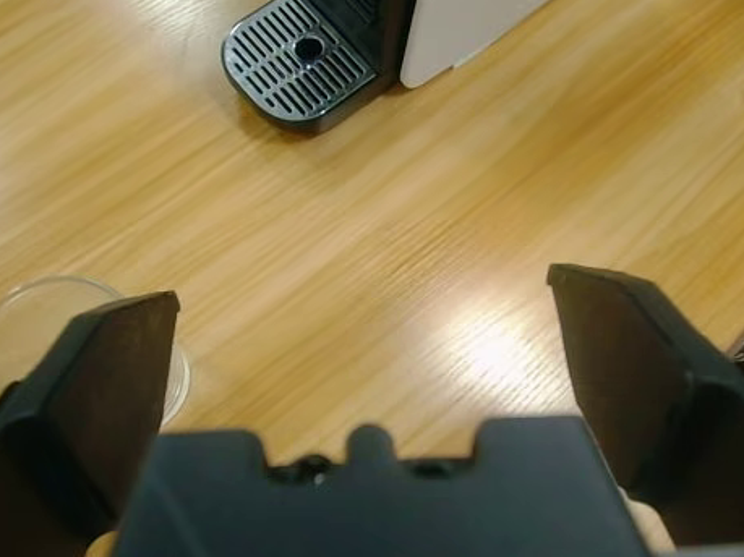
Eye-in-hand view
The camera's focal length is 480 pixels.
Operator: open gripper how much for the drip tray, in centimetres? Round it.
Robot: 8 cm
